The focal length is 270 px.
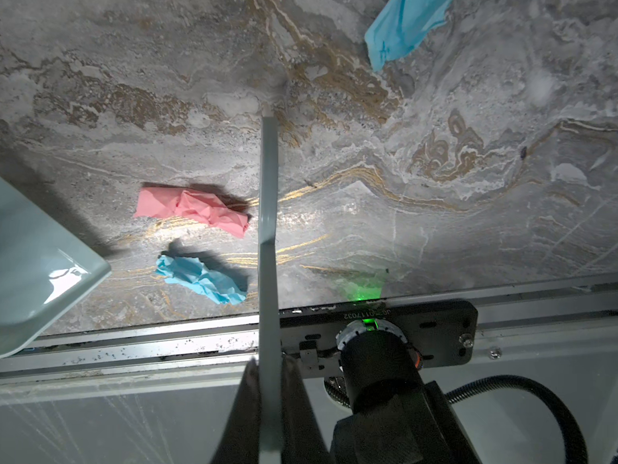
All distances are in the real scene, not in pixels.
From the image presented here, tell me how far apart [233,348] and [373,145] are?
0.237 metres

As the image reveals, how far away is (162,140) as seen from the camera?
19.6cm

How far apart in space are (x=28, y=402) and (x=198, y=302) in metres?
0.275

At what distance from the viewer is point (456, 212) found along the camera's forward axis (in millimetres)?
244

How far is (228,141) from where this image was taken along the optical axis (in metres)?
0.202

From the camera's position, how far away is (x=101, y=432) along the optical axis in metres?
0.321

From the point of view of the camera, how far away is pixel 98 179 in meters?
0.202

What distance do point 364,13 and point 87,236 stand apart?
0.924 feet

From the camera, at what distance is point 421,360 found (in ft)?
0.981

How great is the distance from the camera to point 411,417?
0.582 feet

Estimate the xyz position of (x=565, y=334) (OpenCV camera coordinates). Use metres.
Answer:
(0.245, 0.093, 0.306)

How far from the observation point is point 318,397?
1.050 feet

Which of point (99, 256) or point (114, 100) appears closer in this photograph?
point (114, 100)

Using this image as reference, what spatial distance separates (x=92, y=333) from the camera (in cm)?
26.5

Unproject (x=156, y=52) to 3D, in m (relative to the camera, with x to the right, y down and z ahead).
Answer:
(-0.108, -0.119, 0.172)

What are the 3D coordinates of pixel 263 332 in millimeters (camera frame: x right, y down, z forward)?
(-16, 31, 89)

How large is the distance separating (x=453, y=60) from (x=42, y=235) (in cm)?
35.8

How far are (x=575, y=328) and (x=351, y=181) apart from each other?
265mm

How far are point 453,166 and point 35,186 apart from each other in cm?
34.9

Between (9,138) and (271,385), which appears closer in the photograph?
(271,385)

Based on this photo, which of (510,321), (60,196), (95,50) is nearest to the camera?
(95,50)

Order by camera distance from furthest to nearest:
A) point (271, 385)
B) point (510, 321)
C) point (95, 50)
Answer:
1. point (510, 321)
2. point (95, 50)
3. point (271, 385)

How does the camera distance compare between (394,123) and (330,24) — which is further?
(394,123)
